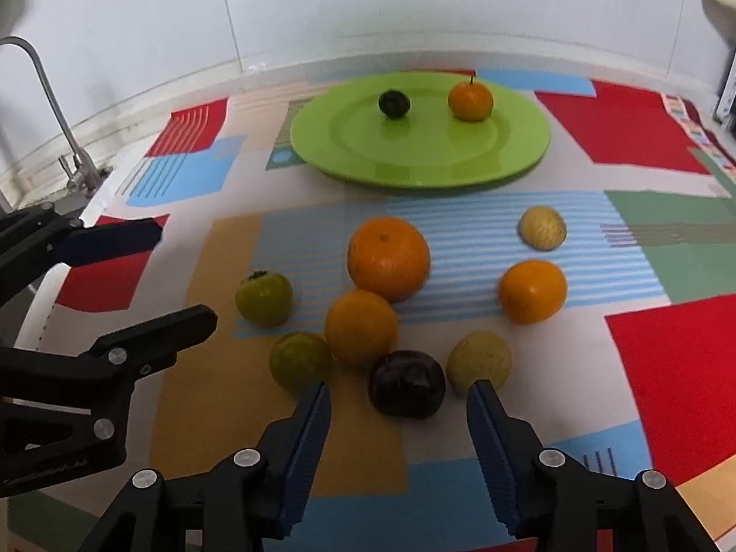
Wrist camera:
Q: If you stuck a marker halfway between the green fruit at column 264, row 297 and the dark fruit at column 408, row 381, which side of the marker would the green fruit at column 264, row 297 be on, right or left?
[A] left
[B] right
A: A
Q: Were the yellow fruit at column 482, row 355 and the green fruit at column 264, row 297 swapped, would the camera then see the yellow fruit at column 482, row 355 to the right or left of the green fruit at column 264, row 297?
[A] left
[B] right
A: A
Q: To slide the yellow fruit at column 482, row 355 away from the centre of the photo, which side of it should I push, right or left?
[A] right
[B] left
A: B
